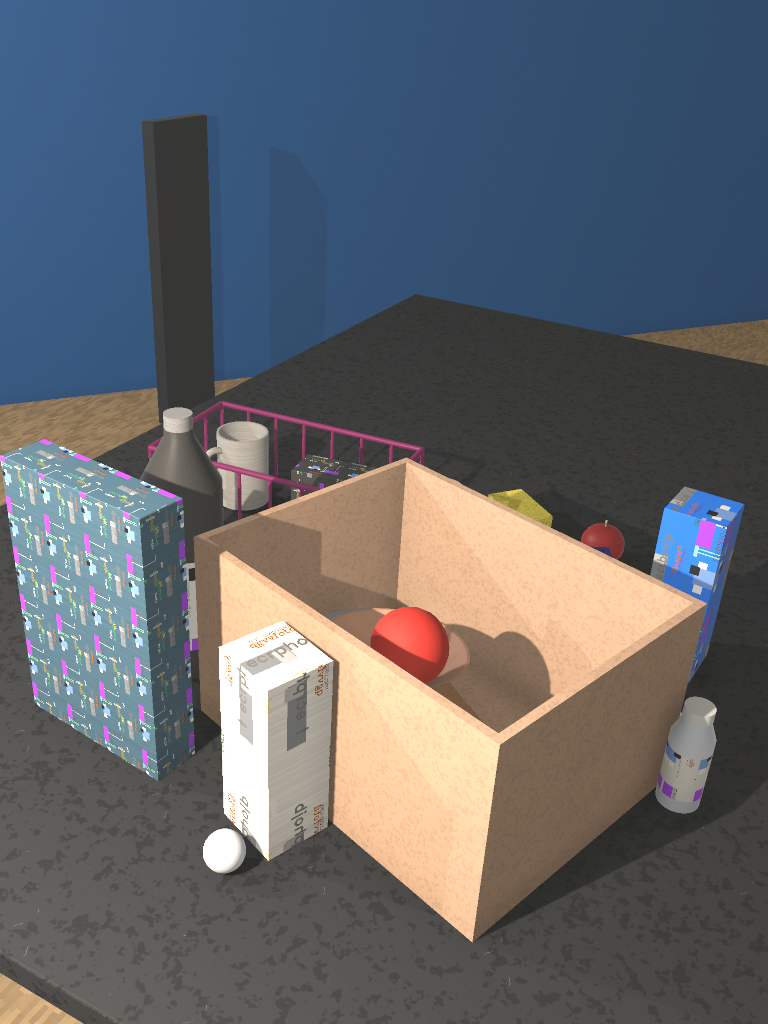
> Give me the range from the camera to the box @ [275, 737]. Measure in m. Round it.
roughly 0.87 metres
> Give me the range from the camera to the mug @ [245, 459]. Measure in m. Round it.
roughly 1.48 metres
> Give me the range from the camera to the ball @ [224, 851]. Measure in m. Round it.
roughly 0.90 metres
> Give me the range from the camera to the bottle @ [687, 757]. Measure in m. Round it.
roughly 0.98 metres
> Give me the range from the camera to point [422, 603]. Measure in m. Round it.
roughly 1.24 metres
